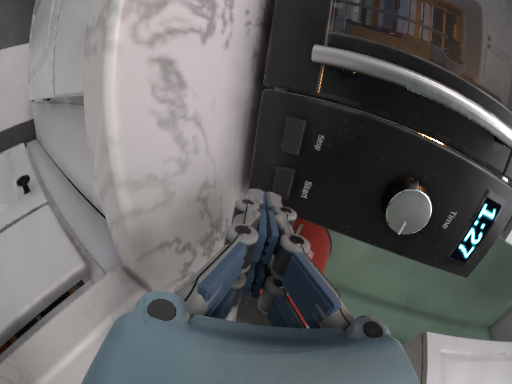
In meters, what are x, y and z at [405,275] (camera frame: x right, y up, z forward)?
(0.632, -0.353, 0.667)

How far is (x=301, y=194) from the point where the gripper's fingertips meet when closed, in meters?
0.060

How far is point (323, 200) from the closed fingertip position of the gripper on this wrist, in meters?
0.068

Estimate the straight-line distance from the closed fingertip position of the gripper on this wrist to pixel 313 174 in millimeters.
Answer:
68

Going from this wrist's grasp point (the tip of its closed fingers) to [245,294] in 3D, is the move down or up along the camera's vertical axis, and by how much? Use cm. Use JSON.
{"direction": "down", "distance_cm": 3.3}

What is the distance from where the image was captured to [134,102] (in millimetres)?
79

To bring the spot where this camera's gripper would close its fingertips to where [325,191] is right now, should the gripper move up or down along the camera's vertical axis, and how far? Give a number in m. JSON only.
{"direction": "up", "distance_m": 0.027}

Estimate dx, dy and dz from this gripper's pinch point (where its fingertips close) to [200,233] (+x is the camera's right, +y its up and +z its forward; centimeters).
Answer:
(-5.1, -1.1, 3.3)

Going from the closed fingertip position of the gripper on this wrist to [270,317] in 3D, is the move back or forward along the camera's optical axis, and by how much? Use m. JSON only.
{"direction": "back", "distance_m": 0.051}

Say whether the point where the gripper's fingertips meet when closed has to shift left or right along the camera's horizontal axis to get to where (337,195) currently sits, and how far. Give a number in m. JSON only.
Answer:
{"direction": "right", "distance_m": 0.069}

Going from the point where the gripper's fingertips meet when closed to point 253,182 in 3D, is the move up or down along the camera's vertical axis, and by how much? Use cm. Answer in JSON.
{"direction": "up", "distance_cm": 3.6}

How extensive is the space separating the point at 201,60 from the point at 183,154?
0.061 metres

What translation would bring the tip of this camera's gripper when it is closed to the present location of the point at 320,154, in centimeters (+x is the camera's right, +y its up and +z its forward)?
(5.1, 5.7, 1.5)

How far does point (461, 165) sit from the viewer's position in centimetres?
10.6

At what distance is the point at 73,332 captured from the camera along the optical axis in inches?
3.04

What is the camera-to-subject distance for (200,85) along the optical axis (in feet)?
0.378

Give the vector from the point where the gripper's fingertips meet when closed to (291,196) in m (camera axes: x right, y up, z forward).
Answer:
(0.031, 0.023, 0.043)

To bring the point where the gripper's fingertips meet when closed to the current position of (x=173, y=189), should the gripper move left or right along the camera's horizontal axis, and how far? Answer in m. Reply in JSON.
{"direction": "left", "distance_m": 0.055}

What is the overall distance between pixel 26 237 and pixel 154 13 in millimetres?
280

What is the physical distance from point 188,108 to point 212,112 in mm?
26
